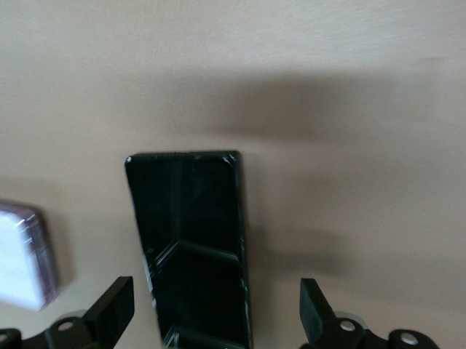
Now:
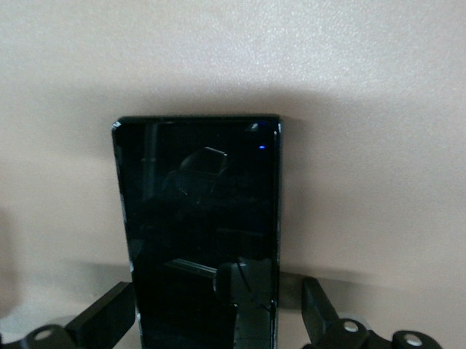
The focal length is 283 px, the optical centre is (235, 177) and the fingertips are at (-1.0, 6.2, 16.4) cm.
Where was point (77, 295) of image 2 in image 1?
[119, 266]
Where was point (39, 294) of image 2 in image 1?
[88, 266]
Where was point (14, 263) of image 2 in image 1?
[65, 236]
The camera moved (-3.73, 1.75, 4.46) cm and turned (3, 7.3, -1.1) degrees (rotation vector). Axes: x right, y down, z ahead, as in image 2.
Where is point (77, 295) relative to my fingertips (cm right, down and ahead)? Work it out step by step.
In image 1: (119, 266)
Lens distortion: small
Without the rotation = (119, 266) rotated by (-3, -7.3, 1.1) degrees = (70, 286)
Disparity in y = 286 − 295 = -9 px, too small to triangulate
Estimated depth ≈ 15.7 cm
Right of the camera = (x − centre x) × depth ÷ focal length = (77 − 235) × 15.7 ÷ 283 = -8.8 cm
Down from the camera = (y − centre y) × depth ÷ focal length = (295 − 177) × 15.7 ÷ 283 = 6.5 cm
From the fingertips = (right, down, depth) − fingertips = (-8.8, 6.5, 15.7) − (-1.0, 6.2, 16.4) = (-7.8, 0.3, -0.7) cm
Between the fingers? no
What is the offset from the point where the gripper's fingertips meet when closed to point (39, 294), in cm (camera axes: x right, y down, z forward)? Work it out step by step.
In image 1: (88, 266)
Lens distortion: small
Without the rotation = (88, 266) rotated by (-3, -7.3, 1.1) degrees = (33, 287)
Disparity in y = 287 − 294 = -7 px, too small to triangulate
Estimated depth ≈ 15.9 cm
Right of the camera = (x − centre x) × depth ÷ focal length = (39 − 235) × 15.9 ÷ 283 = -11.0 cm
Down from the camera = (y − centre y) × depth ÷ focal length = (294 − 177) × 15.9 ÷ 283 = 6.6 cm
From the fingertips = (right, down, depth) − fingertips = (-11.0, 6.6, 15.9) − (-1.0, 6.2, 16.4) = (-10.0, 0.4, -0.5) cm
Between the fingers? no
